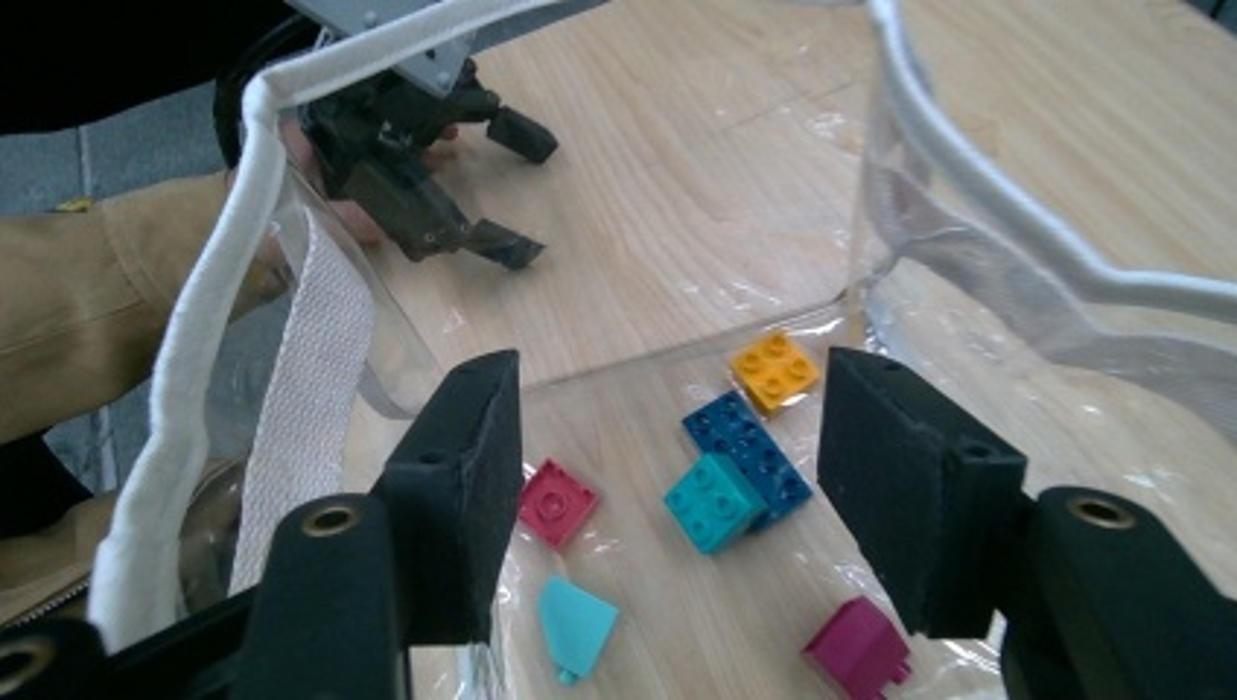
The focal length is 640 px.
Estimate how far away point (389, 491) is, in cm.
7.1
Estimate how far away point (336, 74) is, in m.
0.174
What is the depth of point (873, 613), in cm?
24.5
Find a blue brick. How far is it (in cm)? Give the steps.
Position in the image: (724, 427)
Opposite edges: (711, 403), (786, 514)
Size in the image = sqrt((786 - 711)^2 + (514 - 403)^2) = 134 px
Actual size ≈ 6.2 cm
Depth = focal length * actual size / size in the image = 640 * 6.2 / 134 = 29.6 cm
